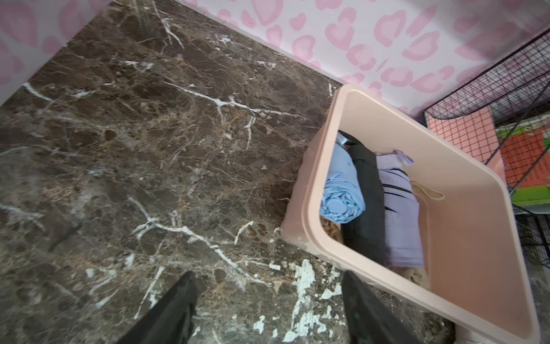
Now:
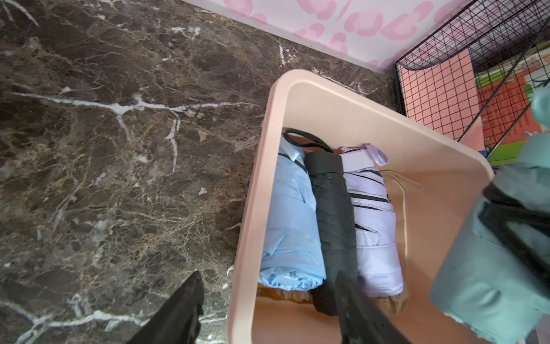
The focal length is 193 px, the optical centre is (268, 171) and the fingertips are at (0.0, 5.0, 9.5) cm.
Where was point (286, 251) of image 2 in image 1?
[340, 180]
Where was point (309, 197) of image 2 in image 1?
[352, 166]
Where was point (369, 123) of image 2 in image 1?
[403, 136]
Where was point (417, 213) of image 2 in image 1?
[439, 219]
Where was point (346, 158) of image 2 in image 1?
[379, 158]
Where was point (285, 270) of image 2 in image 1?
[339, 190]
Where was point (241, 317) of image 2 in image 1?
[312, 210]
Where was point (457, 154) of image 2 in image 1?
[472, 167]
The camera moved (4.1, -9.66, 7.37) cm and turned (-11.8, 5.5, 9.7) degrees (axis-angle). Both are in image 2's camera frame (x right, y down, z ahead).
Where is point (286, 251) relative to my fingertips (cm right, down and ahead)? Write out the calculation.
In image 1: (340, 180)
Lens distortion: small
With the camera's turn undone = (340, 180) rotated by (11.8, -5.5, -9.7) degrees = (318, 130)
Disparity in y = 130 - 251 = -121 px
Pixels from centre = 130 - 171 = -41 px
Depth = (focal length * move down - pixels from centre * move ahead) / disparity = (193 * (-9.66) - (-41) * 7.37) / (-121) = (-1864.38 - (-302.17)) / (-121) = -1562.21 / (-121) = 12.9 cm
Right of the camera ~ 1.2 cm
Down from the camera ~ 5.0 cm
Offset = (right, down, depth) - fingertips = (1.2, 5.0, 12.9) - (0.0, 5.0, 9.5) = (1.2, 0.0, 3.4) cm
Between the fingers? no
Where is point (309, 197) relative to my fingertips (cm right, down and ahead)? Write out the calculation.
In image 1: (352, 166)
Lens distortion: small
With the camera's turn undone = (352, 166) rotated by (11.8, -5.5, -9.7) degrees = (328, 114)
Disparity in y = 114 - 197 = -83 px
Pixels from centre = 114 - 171 = -57 px
Depth = (focal length * move down - pixels from centre * move ahead) / disparity = (193 * (-9.66) - (-57) * 7.37) / (-83) = (-1864.38 - (-420.09)) / (-83) = -1444.29 / (-83) = 17.4 cm
Right of the camera = (x - centre x) * depth / focal length = (309 - 268) * 17.4 / 193 = 3.7 cm
Down from the camera = (y - centre y) * depth / focal length = (197 - 171) * 17.4 / 193 = 2.3 cm
Offset = (right, down, depth) - fingertips = (3.7, 2.3, 17.4) - (0.0, 5.0, 9.5) = (3.7, -2.7, 7.9) cm
Between the fingers? no
